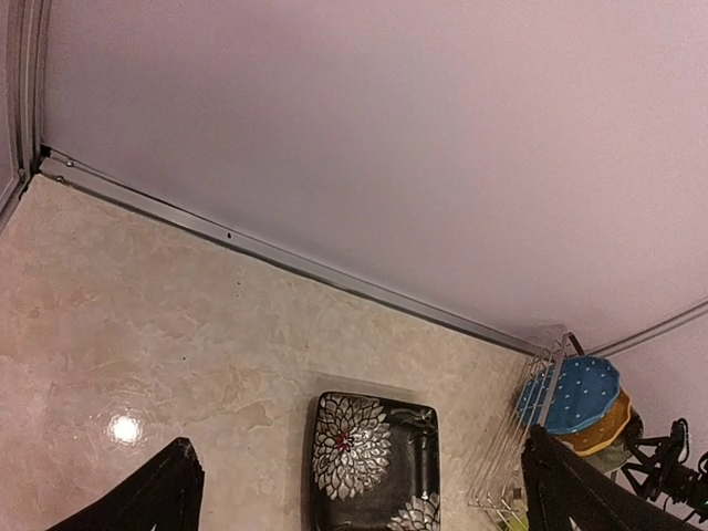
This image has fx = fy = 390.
In camera coordinates, the beige marbled table at (112, 311) has a depth of fourteen inches.
In camera coordinates, the surface at (685, 236) has a depth of eighteen inches.
In camera coordinates, the surface at (608, 114) has a depth of thirteen inches.
